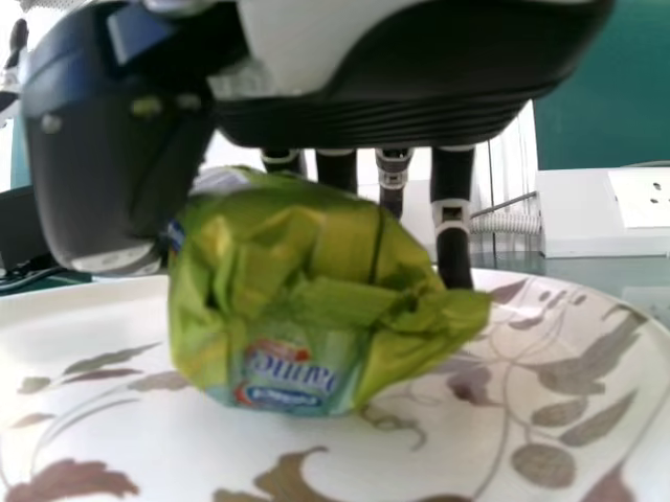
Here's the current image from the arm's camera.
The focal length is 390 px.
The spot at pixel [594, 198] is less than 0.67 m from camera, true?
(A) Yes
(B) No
A

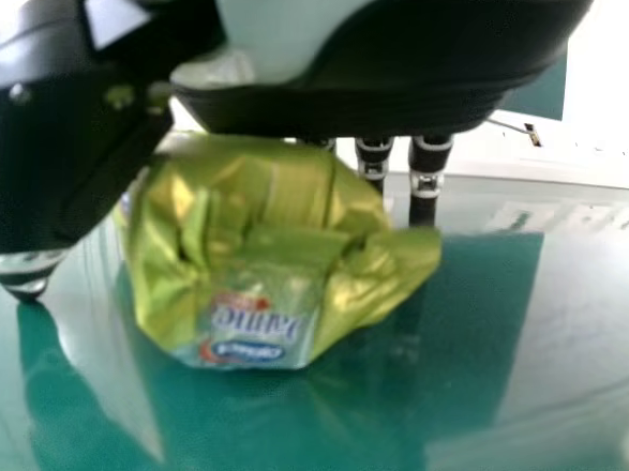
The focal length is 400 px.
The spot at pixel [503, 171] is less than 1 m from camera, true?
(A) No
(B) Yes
B

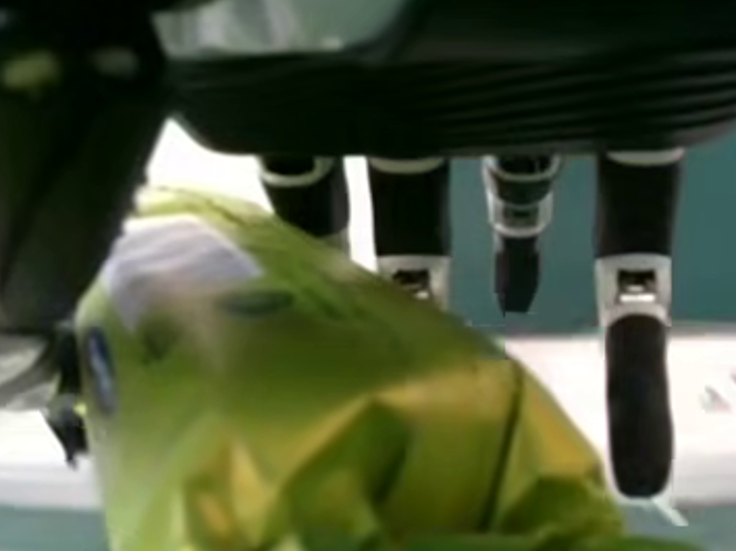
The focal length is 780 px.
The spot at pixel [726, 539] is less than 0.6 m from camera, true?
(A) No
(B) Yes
B

